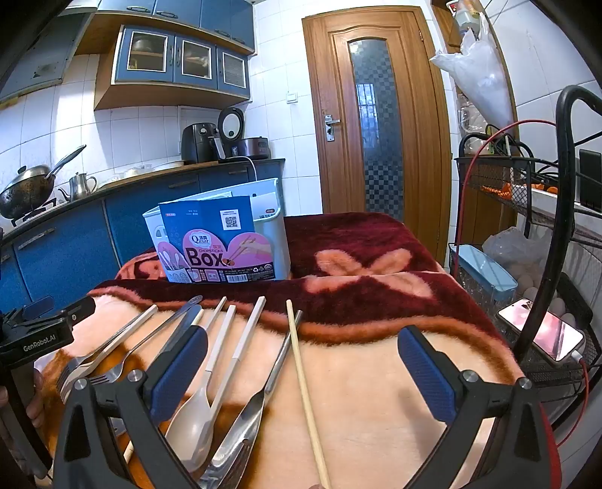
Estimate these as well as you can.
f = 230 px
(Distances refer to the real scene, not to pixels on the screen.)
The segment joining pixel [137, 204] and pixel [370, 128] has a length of 1.308 meters.
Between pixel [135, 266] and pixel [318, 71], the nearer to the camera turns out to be pixel [135, 266].
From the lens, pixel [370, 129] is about 1.211 meters away.
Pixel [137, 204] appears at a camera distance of 0.666 meters.
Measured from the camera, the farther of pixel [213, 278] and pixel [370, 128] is pixel [370, 128].
